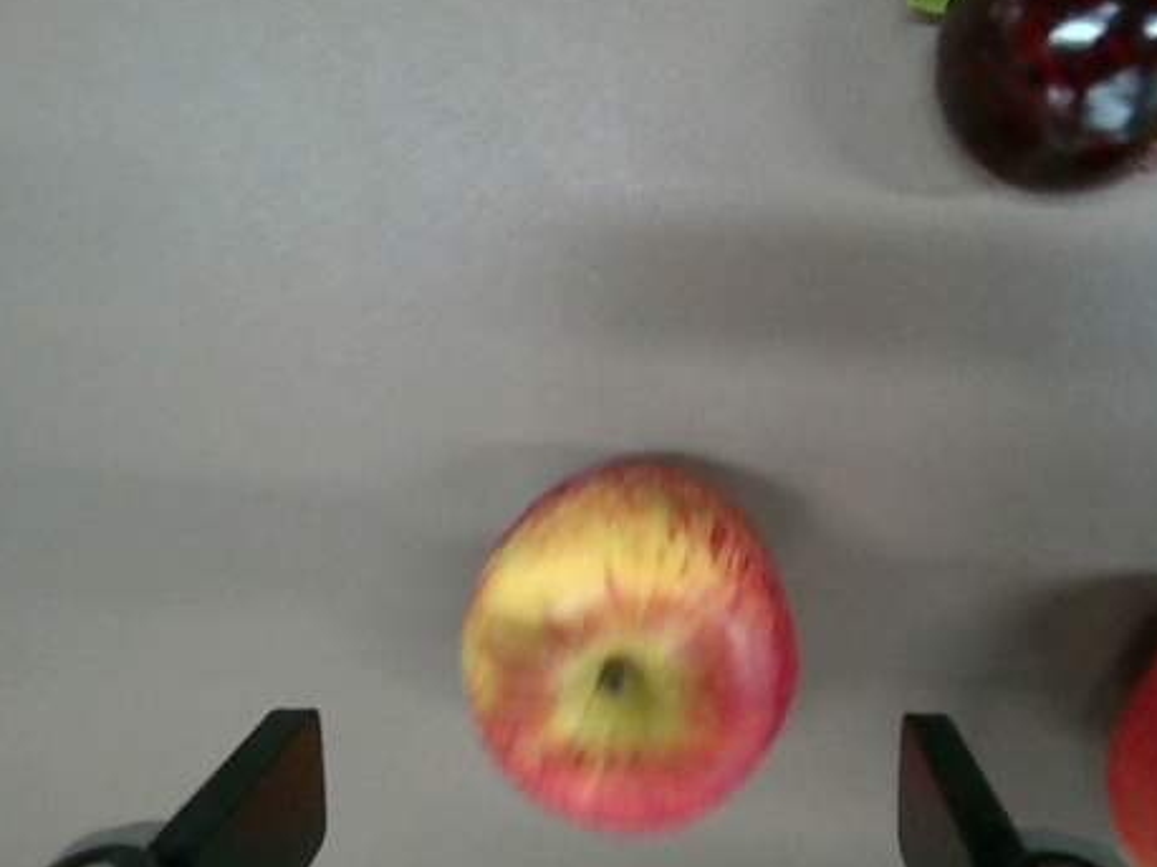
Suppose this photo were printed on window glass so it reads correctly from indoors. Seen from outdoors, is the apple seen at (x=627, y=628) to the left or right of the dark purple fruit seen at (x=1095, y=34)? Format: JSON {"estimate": "right"}
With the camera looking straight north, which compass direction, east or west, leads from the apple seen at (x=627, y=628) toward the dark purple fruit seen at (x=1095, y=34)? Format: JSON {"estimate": "east"}
